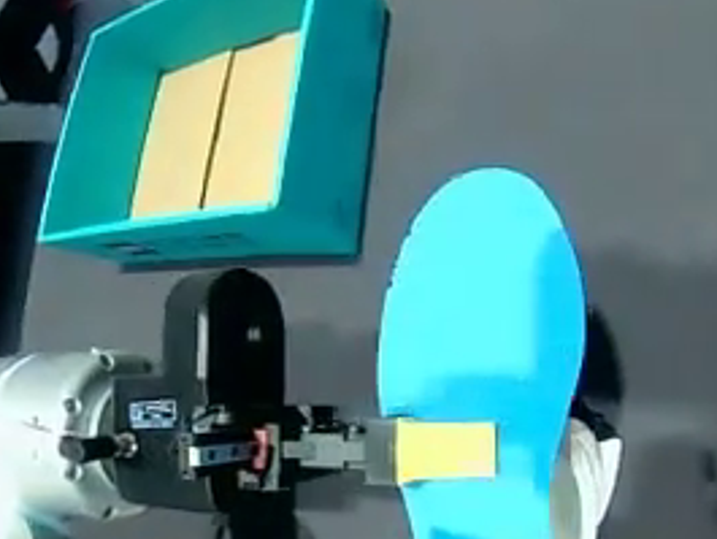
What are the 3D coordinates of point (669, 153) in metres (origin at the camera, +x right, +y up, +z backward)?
(0.265, 0.111, -0.441)

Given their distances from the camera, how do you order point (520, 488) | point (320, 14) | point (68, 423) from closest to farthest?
point (520, 488), point (68, 423), point (320, 14)

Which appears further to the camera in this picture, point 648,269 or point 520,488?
point 648,269

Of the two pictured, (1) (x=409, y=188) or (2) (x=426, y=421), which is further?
(1) (x=409, y=188)

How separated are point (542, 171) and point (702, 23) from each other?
231 mm

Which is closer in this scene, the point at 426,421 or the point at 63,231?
the point at 426,421

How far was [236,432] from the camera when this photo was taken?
0.218 meters

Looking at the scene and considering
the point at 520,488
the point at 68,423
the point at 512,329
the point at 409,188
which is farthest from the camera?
the point at 409,188

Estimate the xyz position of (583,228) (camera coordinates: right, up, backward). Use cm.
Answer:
(18.9, 3.9, -46.3)

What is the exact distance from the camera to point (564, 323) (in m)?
0.223

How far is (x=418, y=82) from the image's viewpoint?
57.6cm

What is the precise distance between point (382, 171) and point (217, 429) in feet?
1.318

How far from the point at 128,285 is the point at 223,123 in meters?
0.244

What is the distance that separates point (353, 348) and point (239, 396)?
29.5 centimetres

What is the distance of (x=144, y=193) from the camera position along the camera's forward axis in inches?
28.98

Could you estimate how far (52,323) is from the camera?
80.0 centimetres

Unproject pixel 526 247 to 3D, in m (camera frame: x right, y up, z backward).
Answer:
(0.072, 0.011, -0.241)

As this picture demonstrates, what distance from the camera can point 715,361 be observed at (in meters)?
0.386

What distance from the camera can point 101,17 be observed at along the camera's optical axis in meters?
2.717

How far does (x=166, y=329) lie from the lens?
0.249 m

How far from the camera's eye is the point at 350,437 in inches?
8.53

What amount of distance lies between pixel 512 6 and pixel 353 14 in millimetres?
164

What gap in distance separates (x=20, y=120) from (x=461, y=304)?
2.321 ft
